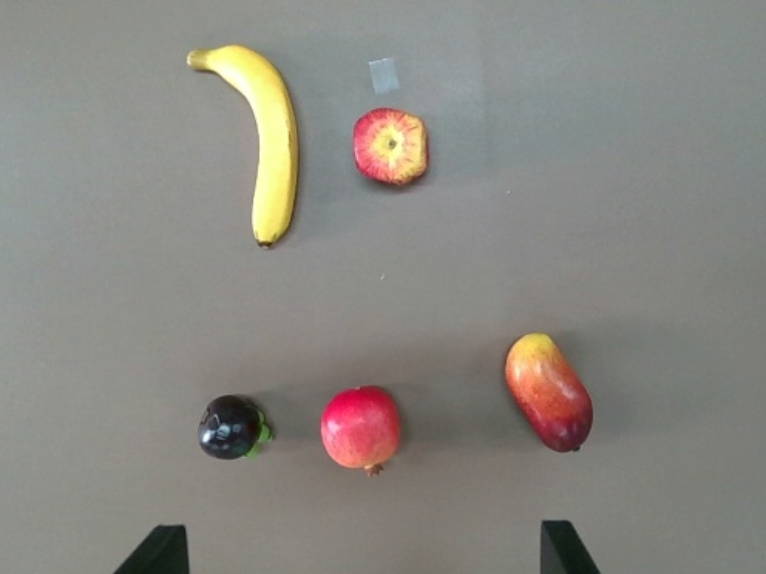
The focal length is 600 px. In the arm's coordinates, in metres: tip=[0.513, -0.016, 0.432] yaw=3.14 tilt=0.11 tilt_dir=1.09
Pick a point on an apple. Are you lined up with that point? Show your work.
Apple: at (389, 135)
Where the gripper would land: (417, 292)
Gap right in the picture ≈ -0.019 m
Gap up in the picture ≈ 0.146 m
Picture right, in the arm's axes = (cos(yaw), sin(yaw)) = (cos(3.14), sin(3.14)) = (-1.000, 0.002)
Picture up, in the arm's axes = (-sin(yaw), cos(yaw)) = (-0.002, -1.000)
Move = gap right · picture right + gap up · picture up = -0.019 · (-1.000, 0.002) + 0.146 · (-0.002, -1.000) = (0.019, -0.146) m
Goal = tip + move = (0.513, -0.016) + (0.019, -0.146) = (0.532, -0.162) m
Distance to move = √(0.019² + (-0.146)²) = 0.147 m
Lined up (within 0.02 m)? 0.147 ≥ 0.02, so no
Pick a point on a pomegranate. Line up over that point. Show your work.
Pomegranate: at (362, 423)
Where the gripper would land: (417, 292)
Gap right in the picture ≈ -0.052 m
Gap up in the picture ≈ -0.113 m
Picture right, in the arm's axes = (cos(yaw), sin(yaw)) = (cos(3.14), sin(3.14)) = (-1.000, 0.002)
Picture up, in the arm's axes = (-sin(yaw), cos(yaw)) = (-0.002, -1.000)
Move = gap right · picture right + gap up · picture up = -0.052 · (-1.000, 0.002) + (-0.113) · (-0.002, -1.000) = (0.052, 0.113) m
Goal = tip + move = (0.513, -0.016) + (0.052, 0.113) = (0.565, 0.097) m
Distance to move = √(0.052² + 0.113²) = 0.124 m
Already lined up (within 0.02 m)? 0.124 ≥ 0.02, so no
